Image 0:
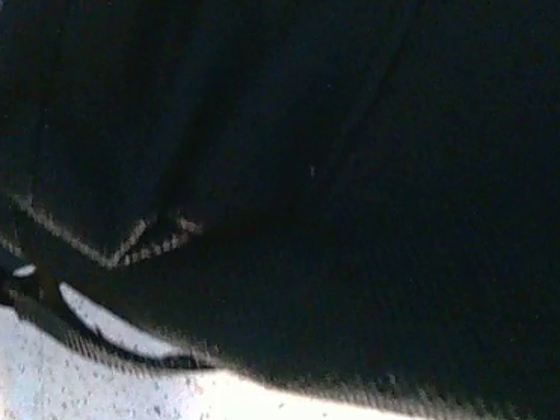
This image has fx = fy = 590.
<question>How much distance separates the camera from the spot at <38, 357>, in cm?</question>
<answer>The camera is 30.1 centimeters from the spot at <38, 357>.</answer>
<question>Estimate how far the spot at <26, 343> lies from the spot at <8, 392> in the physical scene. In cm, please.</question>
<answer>My estimate is 4.1 centimeters.</answer>
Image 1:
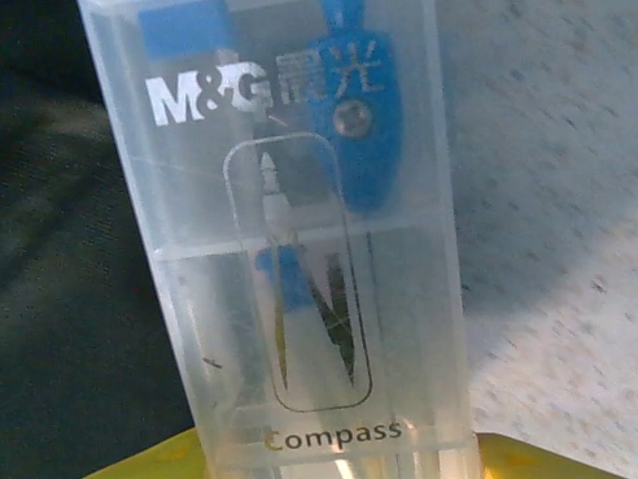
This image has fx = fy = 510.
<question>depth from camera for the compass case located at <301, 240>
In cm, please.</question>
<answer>The compass case located at <301, 240> sits about 8.0 centimeters away.</answer>
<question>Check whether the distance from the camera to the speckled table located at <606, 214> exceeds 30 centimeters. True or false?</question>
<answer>False.</answer>
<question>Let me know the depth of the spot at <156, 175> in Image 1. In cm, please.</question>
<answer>7.9 centimeters or so.</answer>
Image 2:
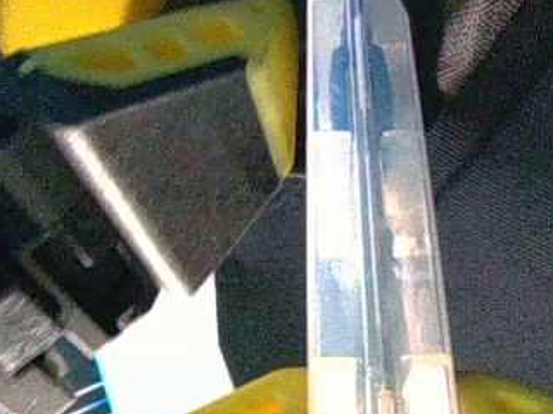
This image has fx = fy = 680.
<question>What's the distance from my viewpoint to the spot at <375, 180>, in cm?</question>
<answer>It's about 9.4 centimeters away.</answer>
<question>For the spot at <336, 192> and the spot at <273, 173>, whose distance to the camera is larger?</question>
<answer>I think the spot at <273, 173>.</answer>
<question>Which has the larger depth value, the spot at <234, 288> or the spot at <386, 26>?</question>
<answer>The more distant is the spot at <234, 288>.</answer>
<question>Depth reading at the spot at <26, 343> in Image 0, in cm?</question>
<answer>It's 30.4 centimeters away.</answer>
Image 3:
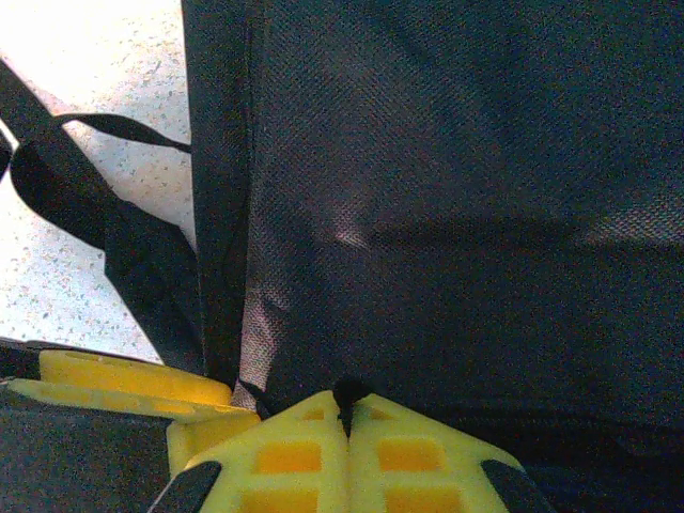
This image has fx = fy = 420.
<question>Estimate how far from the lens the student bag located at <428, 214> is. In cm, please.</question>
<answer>Looks like 12.0 centimeters.</answer>
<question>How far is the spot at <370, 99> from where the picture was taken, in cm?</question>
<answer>Estimated at 12.1 centimeters.</answer>
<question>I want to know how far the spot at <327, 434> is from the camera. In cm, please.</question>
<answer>The camera is 7.2 centimeters from the spot at <327, 434>.</answer>
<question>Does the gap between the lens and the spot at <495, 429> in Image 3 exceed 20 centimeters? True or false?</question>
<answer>False.</answer>
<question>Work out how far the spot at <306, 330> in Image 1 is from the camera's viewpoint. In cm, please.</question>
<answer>Approximately 8.0 centimeters.</answer>
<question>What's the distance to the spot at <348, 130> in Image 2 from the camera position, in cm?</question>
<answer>It's roughly 9.8 centimeters from the lens.</answer>
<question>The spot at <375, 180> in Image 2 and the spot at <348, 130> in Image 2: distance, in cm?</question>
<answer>About 0.9 centimeters.</answer>
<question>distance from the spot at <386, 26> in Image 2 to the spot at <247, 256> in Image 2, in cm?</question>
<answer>Roughly 13.6 centimeters in a straight line.</answer>
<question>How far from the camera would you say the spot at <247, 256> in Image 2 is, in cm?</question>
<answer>I'd say 23.4 centimeters.</answer>
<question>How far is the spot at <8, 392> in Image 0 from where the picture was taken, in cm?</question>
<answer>32.4 centimeters.</answer>
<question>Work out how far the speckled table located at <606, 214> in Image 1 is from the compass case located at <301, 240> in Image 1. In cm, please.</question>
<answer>The distance is about 11.5 centimeters.</answer>
